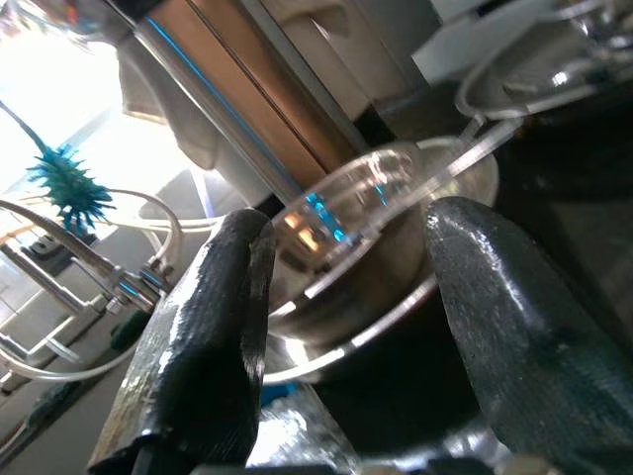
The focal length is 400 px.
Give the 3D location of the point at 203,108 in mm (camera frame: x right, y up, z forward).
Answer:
(-103, 114, 372)

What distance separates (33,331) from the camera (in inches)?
22.27

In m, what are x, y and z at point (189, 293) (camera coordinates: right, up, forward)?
(-0.019, -0.010, 0.062)

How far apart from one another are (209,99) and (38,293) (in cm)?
41.9

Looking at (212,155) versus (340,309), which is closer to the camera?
(340,309)

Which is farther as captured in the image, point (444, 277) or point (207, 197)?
point (207, 197)

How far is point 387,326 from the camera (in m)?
0.144

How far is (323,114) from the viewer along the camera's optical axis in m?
0.379

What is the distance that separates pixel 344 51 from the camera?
521mm

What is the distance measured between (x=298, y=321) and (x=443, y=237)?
11.7 cm

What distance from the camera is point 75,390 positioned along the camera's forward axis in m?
0.542

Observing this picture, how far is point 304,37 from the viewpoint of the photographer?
0.460 meters

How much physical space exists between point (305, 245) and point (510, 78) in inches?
7.98

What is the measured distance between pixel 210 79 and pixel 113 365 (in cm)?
39.9

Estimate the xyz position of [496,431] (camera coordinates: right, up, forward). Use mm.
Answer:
(32, -35, 69)

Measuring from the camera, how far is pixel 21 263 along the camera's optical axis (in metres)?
0.521

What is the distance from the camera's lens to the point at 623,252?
14.3 cm

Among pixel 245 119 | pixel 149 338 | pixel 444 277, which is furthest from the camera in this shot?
pixel 245 119

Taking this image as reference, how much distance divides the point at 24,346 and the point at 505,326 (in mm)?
665

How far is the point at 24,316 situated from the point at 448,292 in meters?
0.662

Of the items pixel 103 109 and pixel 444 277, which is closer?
pixel 444 277

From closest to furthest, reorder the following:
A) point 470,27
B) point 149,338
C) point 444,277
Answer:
1. point 149,338
2. point 444,277
3. point 470,27

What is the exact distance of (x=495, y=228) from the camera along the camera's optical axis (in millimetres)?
73
